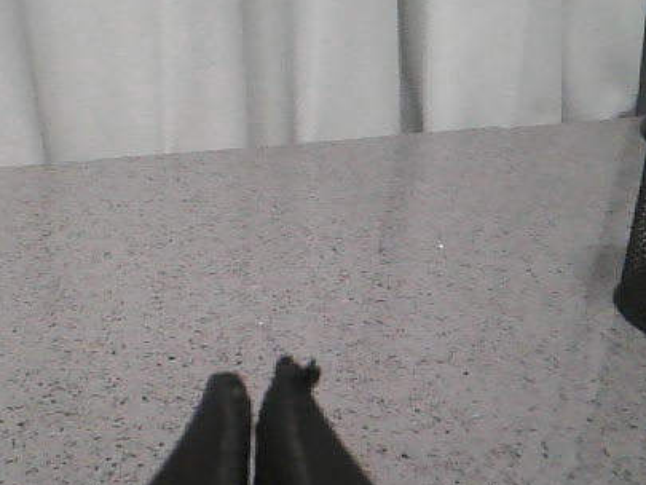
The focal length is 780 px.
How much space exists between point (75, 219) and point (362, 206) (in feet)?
0.617

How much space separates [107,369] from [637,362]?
0.800ft

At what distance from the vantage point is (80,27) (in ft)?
1.802

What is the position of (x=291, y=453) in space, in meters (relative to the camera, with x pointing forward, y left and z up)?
(0.090, 0.004, -0.024)

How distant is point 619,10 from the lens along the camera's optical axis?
2.356 ft

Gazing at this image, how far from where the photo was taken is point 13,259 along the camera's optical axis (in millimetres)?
439

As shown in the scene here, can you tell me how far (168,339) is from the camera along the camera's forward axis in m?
0.378

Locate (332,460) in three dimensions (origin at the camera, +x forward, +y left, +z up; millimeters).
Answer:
(88, -1, -24)

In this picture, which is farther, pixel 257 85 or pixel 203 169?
pixel 257 85

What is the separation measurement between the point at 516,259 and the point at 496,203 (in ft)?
0.270

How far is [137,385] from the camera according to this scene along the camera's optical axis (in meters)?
0.344

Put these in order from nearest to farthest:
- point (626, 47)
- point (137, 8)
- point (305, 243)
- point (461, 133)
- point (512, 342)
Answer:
point (512, 342) → point (305, 243) → point (137, 8) → point (461, 133) → point (626, 47)

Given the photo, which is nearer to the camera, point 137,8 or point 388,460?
point 388,460

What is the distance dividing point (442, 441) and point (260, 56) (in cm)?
37.6

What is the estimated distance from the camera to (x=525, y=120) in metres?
0.699

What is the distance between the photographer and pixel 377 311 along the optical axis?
0.411 metres

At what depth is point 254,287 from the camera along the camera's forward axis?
0.426m

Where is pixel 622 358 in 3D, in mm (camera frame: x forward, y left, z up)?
(387, -139, -54)

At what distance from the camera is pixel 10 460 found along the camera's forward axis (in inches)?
11.77

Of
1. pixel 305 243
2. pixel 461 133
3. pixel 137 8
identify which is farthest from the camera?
pixel 461 133

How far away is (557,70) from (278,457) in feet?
2.161

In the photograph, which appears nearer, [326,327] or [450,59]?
[326,327]

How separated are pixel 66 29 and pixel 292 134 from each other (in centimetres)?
19.7
